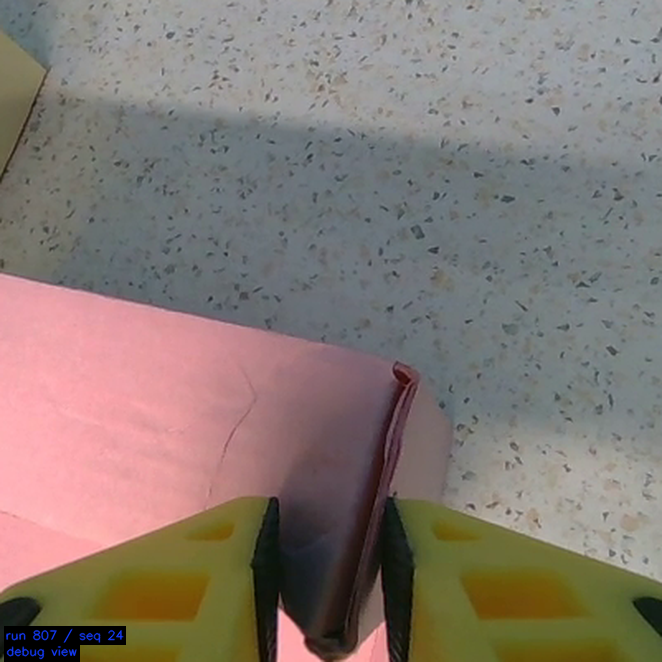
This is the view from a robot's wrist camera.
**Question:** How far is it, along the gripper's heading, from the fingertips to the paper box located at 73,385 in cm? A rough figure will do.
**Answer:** approx. 2 centimetres

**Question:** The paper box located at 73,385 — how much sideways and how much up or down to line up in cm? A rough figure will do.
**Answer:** left by 4 centimetres, up by 1 centimetre

